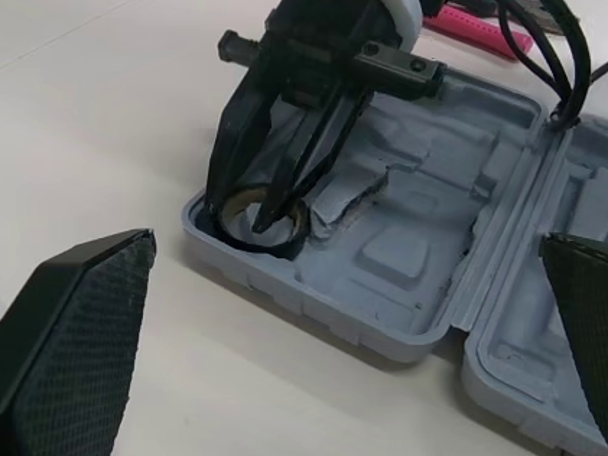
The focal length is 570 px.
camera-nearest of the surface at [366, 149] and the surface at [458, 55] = The surface at [366, 149].
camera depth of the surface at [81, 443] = 0.072 m.
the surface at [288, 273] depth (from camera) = 0.226 m.
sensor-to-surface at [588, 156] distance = 0.312 m.
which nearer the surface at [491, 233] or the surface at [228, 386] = The surface at [228, 386].
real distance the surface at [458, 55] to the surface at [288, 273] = 0.260 m.
